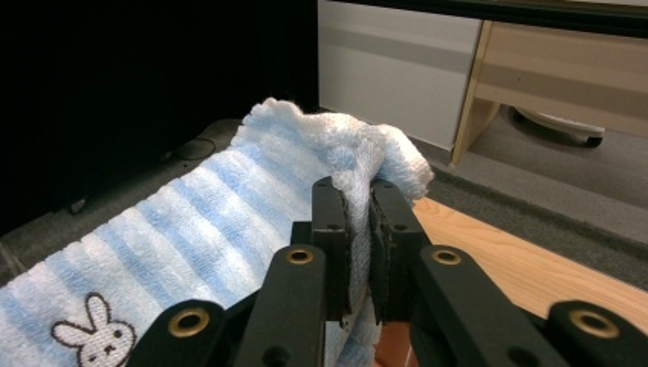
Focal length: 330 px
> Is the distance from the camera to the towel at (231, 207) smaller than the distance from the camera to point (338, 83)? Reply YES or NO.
YES
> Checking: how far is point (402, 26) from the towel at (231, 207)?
129.7 cm
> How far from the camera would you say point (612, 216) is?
116.5 cm
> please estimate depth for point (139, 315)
10.9 cm
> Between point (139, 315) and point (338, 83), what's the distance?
154.4 cm
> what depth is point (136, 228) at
12.8 cm
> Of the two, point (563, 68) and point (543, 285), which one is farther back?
Point (563, 68)
